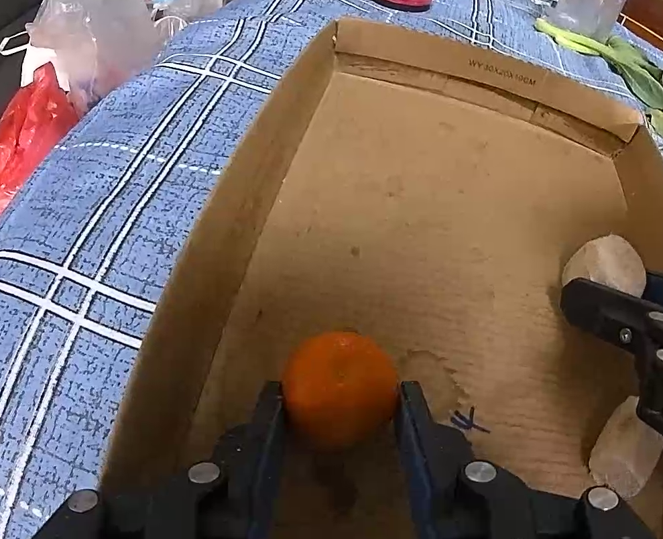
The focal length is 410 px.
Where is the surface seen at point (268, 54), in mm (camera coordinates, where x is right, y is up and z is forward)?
(-39, 133, 228)

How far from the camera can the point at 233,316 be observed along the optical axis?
143 millimetres

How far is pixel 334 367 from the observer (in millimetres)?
105

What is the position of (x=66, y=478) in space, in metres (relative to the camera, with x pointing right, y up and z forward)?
(-0.088, -0.067, 0.101)

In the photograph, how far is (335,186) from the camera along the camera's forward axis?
0.178m

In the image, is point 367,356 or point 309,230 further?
point 309,230

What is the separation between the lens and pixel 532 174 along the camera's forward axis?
197mm

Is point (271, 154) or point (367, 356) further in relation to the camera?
point (271, 154)

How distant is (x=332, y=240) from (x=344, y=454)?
0.268 ft

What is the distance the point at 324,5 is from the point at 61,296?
0.910 feet

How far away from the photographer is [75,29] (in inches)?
16.88

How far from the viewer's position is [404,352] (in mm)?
138

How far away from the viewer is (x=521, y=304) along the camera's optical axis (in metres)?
0.153

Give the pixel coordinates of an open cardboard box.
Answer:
(245,183)

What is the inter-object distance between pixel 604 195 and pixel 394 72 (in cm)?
14.3

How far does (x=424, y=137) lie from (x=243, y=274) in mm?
119

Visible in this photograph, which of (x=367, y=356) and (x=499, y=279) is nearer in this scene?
(x=367, y=356)

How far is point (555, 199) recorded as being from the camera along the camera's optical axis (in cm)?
18.9

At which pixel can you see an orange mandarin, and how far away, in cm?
(342, 397), 10.2 cm
